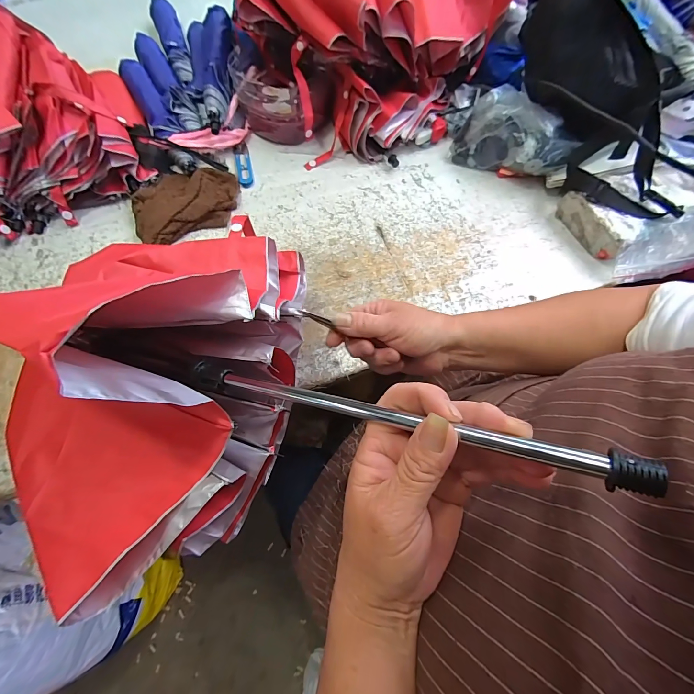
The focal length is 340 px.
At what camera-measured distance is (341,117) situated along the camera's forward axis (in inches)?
22.89

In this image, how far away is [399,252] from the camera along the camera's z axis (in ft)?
1.711

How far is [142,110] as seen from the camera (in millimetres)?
608

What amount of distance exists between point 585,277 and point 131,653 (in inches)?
58.04

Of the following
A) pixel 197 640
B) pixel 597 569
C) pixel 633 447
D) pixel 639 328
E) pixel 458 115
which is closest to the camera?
pixel 597 569

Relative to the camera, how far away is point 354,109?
555 millimetres

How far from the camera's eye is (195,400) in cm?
25.0

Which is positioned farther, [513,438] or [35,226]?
[35,226]

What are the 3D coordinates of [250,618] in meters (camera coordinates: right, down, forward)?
(-0.289, 0.809, 1.000)

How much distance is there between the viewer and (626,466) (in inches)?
5.06

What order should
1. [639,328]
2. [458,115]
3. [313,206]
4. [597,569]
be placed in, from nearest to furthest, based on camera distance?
[597,569] → [639,328] → [313,206] → [458,115]

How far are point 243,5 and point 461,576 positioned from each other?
721mm

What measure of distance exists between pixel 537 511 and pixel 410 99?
0.655m

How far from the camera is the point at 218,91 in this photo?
0.570 m

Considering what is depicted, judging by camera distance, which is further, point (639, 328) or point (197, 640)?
point (197, 640)

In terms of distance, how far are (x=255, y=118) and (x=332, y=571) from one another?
2.349ft

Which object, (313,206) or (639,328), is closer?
(639,328)

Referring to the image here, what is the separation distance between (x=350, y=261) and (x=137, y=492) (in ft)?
1.275

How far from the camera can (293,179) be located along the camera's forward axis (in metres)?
0.581

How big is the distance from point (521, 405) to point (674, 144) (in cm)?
56.8

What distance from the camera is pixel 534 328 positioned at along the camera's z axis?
1.045ft

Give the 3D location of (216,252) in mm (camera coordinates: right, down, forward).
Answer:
(-140, -101, 359)

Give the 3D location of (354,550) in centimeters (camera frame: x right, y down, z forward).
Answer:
(0.4, 10.4, 17.1)
